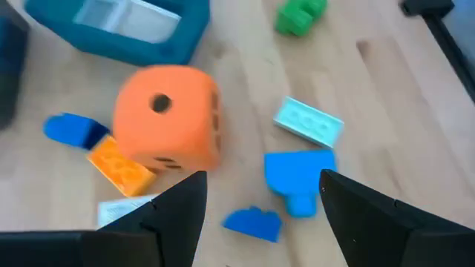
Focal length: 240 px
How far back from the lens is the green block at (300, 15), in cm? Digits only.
28

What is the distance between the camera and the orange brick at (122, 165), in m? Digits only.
0.24

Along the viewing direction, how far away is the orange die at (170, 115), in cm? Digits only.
19

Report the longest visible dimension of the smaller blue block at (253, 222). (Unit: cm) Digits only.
5

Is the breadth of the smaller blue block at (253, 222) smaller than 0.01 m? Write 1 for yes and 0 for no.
0

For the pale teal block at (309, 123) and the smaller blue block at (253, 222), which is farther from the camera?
pale teal block

